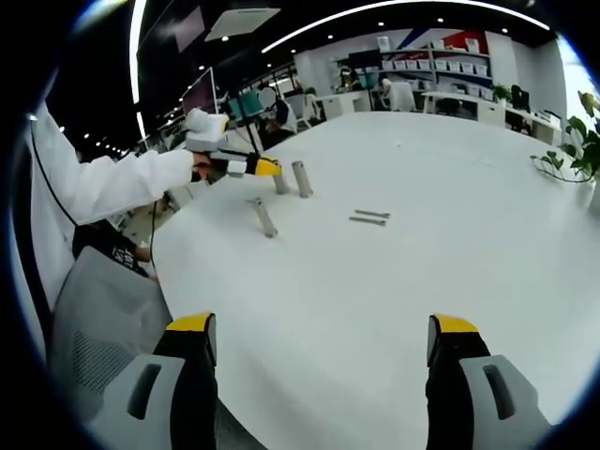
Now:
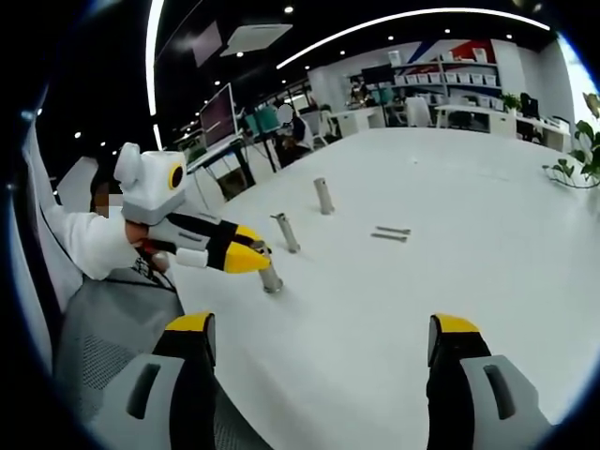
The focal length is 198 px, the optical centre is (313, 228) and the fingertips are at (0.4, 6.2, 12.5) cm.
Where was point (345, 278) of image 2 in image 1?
[322, 263]
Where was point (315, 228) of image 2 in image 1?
[293, 211]
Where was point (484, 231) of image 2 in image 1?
[467, 217]
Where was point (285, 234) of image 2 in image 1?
[261, 219]
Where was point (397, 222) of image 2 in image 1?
[377, 206]
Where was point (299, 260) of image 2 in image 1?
[276, 244]
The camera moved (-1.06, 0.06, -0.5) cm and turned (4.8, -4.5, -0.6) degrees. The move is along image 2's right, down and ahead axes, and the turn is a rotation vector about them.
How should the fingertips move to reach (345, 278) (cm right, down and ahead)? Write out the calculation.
Match in image 1: (322, 263)
Lens distortion: small
With the camera's turn undone = (322, 263) rotated by (-4.8, 4.5, 0.6) degrees = (338, 281)
Parallax in x = 338 - 345 = -7 px, too small to triangulate
Depth by eye ~ 22.9 cm
Right of the camera ~ 3.8 cm
Down from the camera ~ 6.0 cm
Offset = (right, down, depth) - fingertips = (3.8, 6.0, 22.9) - (0.4, 6.2, 12.5) = (3.4, -0.2, 10.4) cm
Between the fingers? no
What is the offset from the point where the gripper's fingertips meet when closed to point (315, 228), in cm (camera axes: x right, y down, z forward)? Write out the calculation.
Match in image 1: (293, 211)
Lens distortion: small
With the camera's turn undone = (293, 211) rotated by (-4.8, 4.5, 0.6) degrees = (309, 228)
Parallax in x = 309 - 315 = -6 px, too small to triangulate
Depth by eye ~ 33.7 cm
Right of the camera = (x - centre x) * depth / focal length = (315 - 313) * 33.7 / 198 = 0.3 cm
Down from the camera = (y - centre y) * depth / focal length = (228 - 228) * 33.7 / 198 = 0.0 cm
Offset = (right, down, depth) - fingertips = (0.3, 0.0, 33.7) - (0.4, 6.2, 12.5) = (-0.1, -6.2, 21.2) cm
Between the fingers? no
